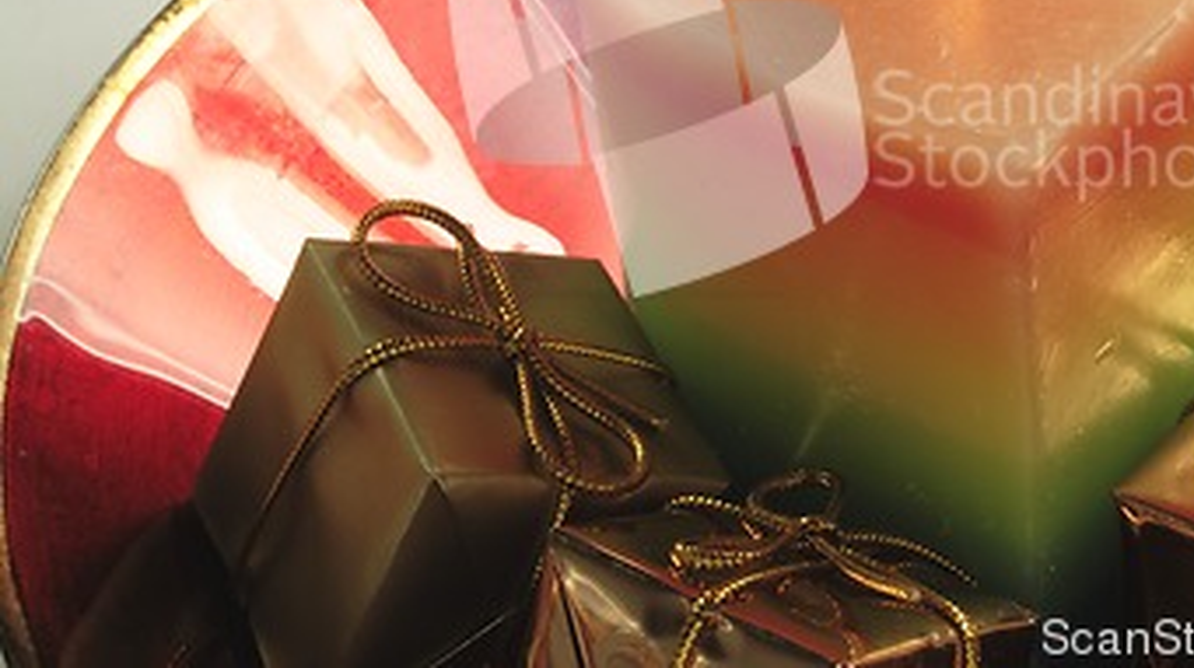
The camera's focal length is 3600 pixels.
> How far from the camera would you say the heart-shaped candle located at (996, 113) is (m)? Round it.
0.33
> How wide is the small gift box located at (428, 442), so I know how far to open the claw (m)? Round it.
0.04
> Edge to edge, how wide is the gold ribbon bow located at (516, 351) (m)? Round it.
0.03
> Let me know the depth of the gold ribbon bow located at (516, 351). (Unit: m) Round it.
0.36
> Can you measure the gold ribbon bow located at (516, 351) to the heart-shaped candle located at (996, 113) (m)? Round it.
0.06
